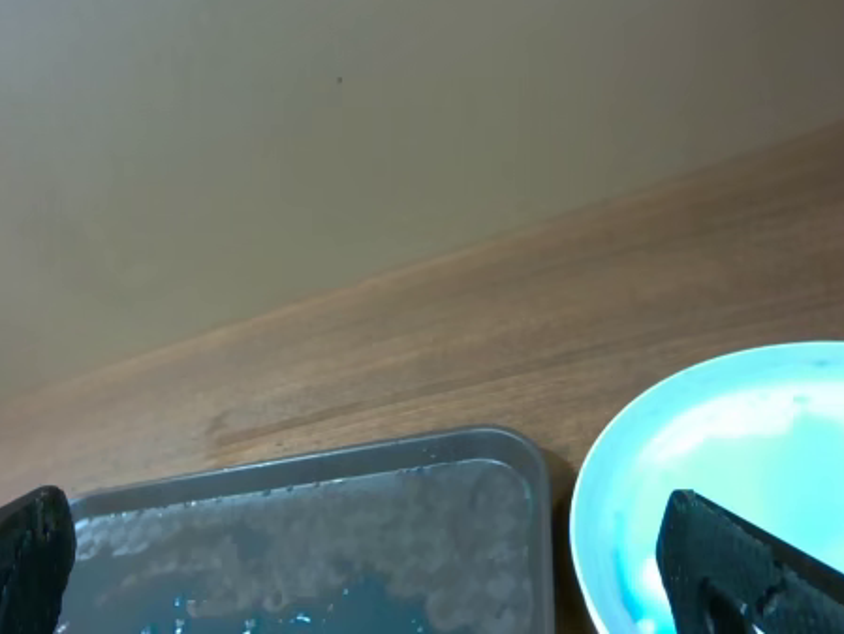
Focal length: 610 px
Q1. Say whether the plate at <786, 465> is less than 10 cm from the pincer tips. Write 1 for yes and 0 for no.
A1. 0

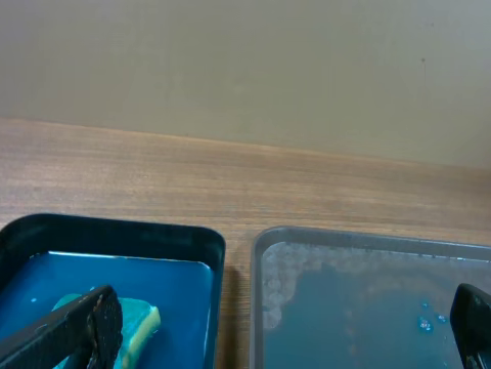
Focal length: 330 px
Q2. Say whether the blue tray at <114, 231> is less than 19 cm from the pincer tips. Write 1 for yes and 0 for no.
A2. 0

